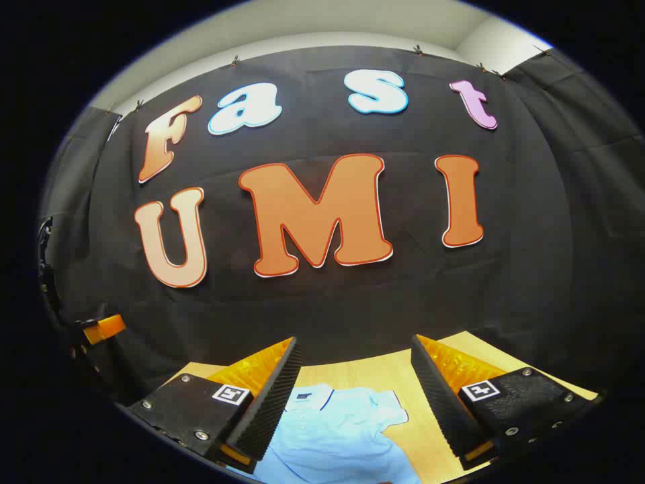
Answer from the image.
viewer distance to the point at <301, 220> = 54.1 centimetres
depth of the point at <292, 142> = 52.8 centimetres
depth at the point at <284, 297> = 57.1 centimetres
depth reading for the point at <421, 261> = 57.7 centimetres
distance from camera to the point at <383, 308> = 59.2 centimetres
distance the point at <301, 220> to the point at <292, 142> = 25.1 centimetres
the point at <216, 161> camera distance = 50.9 centimetres
